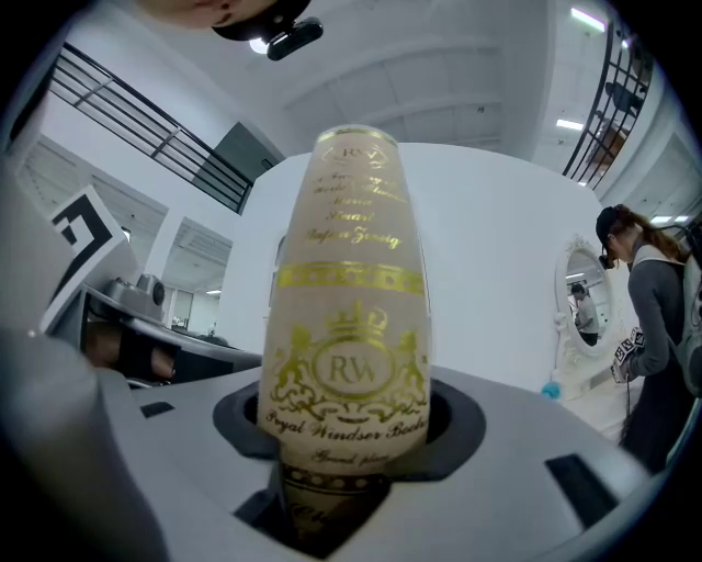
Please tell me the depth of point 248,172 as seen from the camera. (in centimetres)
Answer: Roughly 322.3 cm.
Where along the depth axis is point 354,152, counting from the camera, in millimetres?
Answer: Roughly 81 mm.
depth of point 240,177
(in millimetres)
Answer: Roughly 2314 mm.
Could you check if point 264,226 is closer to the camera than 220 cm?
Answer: Yep.
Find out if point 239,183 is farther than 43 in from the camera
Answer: Yep.
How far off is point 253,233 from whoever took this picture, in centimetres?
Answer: Roughly 178.5 cm.
